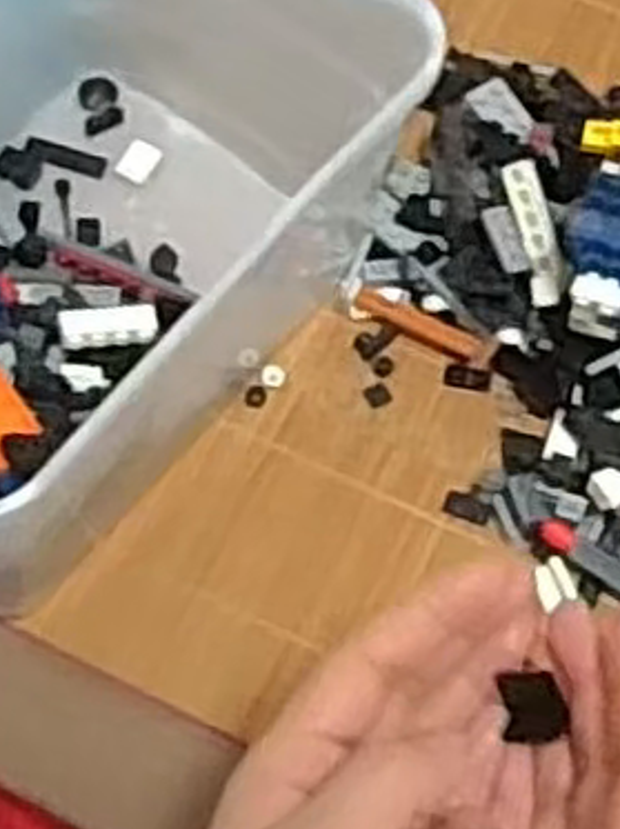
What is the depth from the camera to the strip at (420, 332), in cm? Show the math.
Edge pixels: (353, 298), (489, 360)
True size across the view ≈ 5.2 cm
Size in the image = √((489 − 353)² + (360 − 298)²) = 149 px
Focal length ≈ 1460 px
Distance from the camera = focal length × true size ÷ size in the image = 1460 × 5.2 ÷ 149 = 51.0 cm
